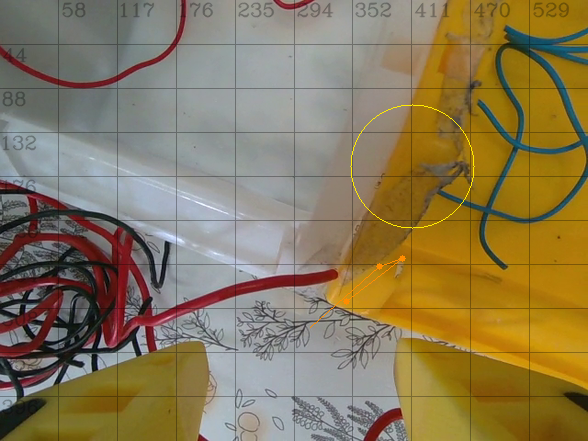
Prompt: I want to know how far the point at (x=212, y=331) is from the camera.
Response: 0.146 metres

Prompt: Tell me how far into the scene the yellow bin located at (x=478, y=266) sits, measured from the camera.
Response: 0.134 metres

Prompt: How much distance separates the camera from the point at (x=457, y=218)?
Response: 0.134 metres

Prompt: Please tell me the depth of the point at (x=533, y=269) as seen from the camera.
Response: 0.133 metres

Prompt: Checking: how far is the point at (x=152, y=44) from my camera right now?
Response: 0.148 metres

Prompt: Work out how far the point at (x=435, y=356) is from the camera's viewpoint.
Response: 0.078 metres

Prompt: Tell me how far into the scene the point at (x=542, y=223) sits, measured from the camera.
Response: 0.133 metres

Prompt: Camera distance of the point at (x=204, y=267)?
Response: 0.147 metres

